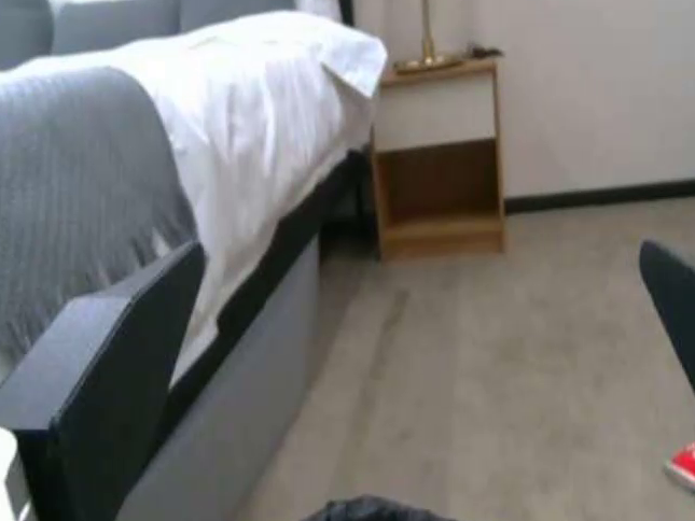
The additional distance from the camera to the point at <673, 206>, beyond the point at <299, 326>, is 1.8 ft.
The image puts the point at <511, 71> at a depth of 5.8 ft.
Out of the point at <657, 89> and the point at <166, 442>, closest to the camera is the point at <166, 442>.
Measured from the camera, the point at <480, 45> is 5.9 ft away.
